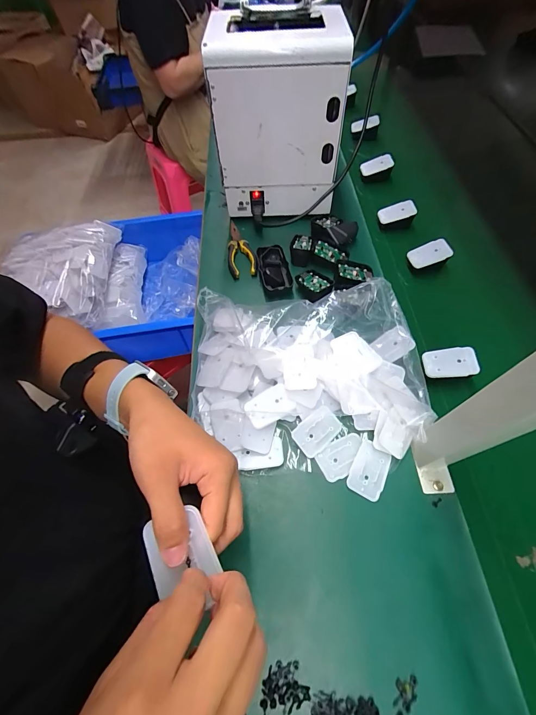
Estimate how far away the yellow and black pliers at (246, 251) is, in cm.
60.1
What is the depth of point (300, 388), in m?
0.392
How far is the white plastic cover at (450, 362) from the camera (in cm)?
45.0
